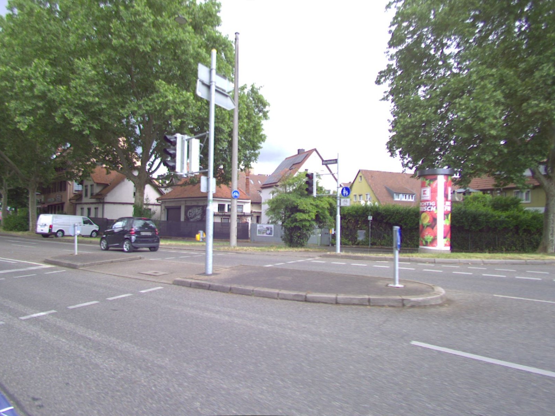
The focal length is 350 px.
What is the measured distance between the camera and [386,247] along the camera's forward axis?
29438 millimetres

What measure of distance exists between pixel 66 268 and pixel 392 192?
2041 inches

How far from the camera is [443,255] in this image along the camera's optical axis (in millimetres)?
13879

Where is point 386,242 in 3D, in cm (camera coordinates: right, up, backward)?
(903, -275, -2952)

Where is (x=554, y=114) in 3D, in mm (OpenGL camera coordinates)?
(11254, 3720, -14980)

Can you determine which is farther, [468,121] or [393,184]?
[393,184]

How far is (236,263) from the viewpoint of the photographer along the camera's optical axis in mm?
11021

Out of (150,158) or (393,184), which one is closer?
(150,158)

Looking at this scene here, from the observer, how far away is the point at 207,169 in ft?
25.2

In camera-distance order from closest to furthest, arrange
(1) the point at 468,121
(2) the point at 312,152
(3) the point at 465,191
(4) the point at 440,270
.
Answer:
(4) the point at 440,270 < (1) the point at 468,121 < (3) the point at 465,191 < (2) the point at 312,152

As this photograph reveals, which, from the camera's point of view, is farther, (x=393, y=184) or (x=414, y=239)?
(x=393, y=184)

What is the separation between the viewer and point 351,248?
28928 millimetres

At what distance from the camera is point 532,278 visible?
29.1ft

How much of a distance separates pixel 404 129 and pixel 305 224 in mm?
7588

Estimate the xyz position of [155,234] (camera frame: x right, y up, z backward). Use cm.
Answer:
(-518, -109, -1440)

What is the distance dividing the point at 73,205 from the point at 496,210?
46.0 metres

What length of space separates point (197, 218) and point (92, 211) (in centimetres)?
1361

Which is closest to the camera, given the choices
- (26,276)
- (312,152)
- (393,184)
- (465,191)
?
(26,276)

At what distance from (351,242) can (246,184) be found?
31.4 m

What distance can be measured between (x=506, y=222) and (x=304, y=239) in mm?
17063

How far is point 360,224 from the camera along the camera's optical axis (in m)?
29.6

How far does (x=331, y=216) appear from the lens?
23.5m

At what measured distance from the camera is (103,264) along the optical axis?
32.8 ft
